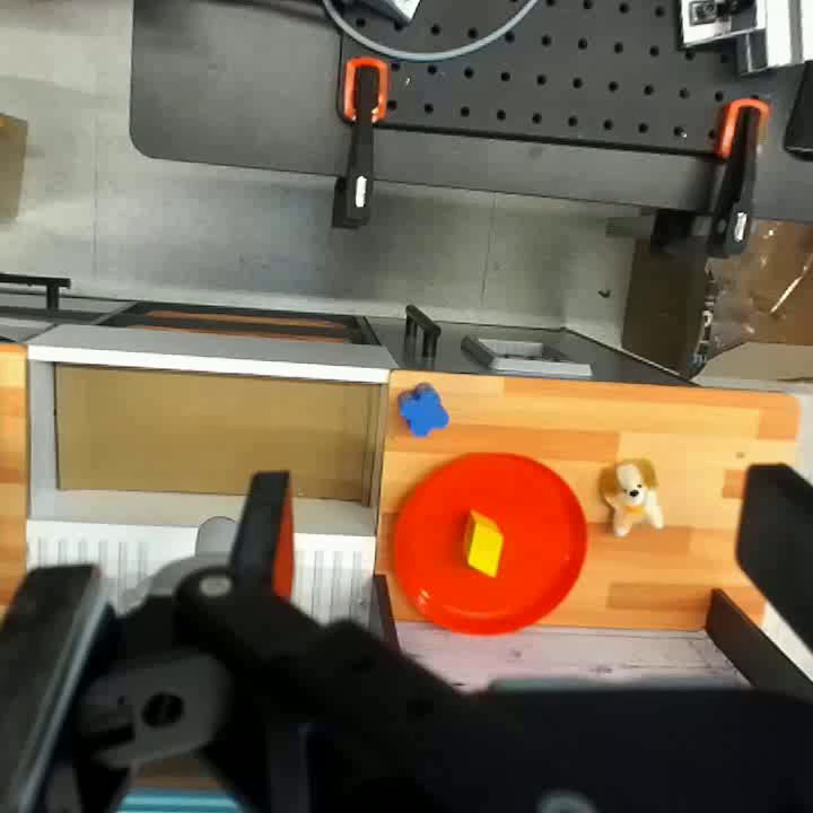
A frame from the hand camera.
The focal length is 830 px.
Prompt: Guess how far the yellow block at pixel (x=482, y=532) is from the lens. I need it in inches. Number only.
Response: 28.9

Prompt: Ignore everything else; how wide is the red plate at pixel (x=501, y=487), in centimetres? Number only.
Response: 17.9

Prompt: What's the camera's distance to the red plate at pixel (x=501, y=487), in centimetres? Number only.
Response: 76.7

